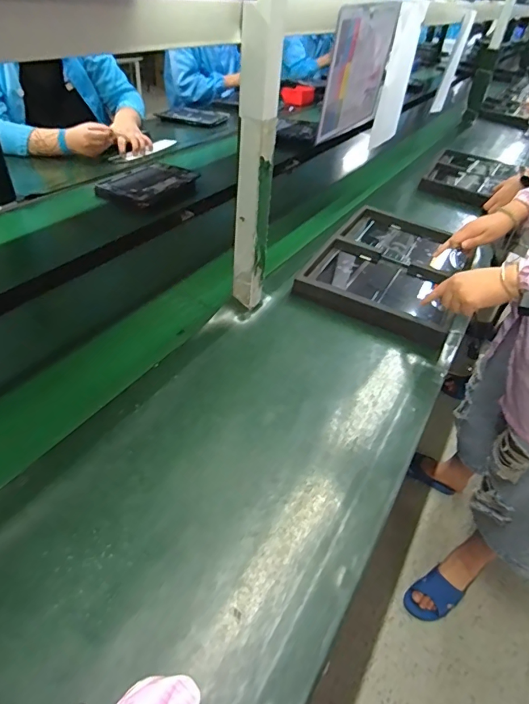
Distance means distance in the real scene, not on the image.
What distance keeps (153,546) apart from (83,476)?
0.396ft

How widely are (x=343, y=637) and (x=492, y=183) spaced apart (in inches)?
53.97

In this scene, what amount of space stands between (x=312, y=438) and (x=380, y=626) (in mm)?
809

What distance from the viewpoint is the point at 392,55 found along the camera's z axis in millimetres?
946

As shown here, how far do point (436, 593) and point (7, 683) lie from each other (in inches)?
44.23

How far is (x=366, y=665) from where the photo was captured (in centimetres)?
102.5

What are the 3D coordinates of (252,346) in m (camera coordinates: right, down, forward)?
(-0.019, -0.010, 0.722)

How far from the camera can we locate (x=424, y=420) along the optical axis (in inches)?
25.36

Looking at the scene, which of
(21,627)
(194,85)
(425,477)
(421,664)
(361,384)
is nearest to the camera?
(21,627)

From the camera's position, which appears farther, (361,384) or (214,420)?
(361,384)

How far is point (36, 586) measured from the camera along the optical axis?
0.41 metres

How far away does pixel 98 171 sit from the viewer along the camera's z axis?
3.884 feet

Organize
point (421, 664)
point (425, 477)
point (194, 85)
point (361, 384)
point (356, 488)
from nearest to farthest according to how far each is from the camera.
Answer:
point (356, 488), point (361, 384), point (421, 664), point (425, 477), point (194, 85)

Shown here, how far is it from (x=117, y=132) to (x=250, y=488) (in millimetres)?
1148

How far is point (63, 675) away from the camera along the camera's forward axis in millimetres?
370

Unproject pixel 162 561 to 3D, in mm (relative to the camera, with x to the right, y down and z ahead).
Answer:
(-108, 222, 456)

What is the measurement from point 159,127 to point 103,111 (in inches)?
9.07

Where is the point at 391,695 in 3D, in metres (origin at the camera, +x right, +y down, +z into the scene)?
(0.295, 0.798, 1.002)

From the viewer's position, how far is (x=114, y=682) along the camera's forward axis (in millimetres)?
373

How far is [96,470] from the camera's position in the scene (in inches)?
20.40

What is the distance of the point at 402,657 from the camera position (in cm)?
107.1

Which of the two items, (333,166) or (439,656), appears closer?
(439,656)

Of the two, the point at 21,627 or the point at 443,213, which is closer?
the point at 21,627
